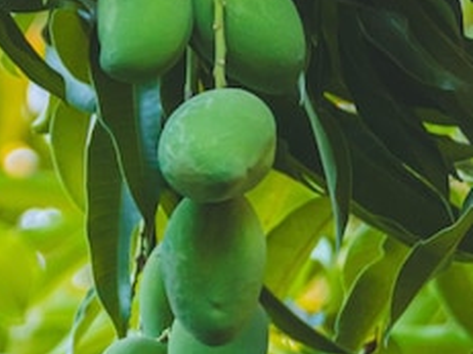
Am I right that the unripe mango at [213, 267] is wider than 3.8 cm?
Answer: Yes
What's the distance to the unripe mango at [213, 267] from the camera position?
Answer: The z-distance from the camera to the unripe mango at [213, 267] is 1.909 m.
